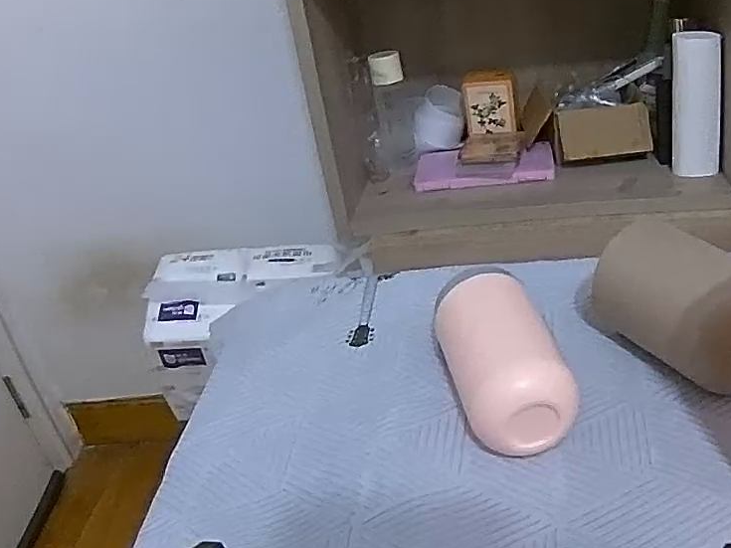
### In a mirror-image copy of this picture, where would the tan cup @ x=674, y=318 be relative to the pink cup @ x=505, y=370: right or left?
left

### Hauling the pink cup @ x=505, y=370 over to the tan cup @ x=674, y=318, which side of the pink cup @ x=505, y=370 is the leading side, right or left?
right

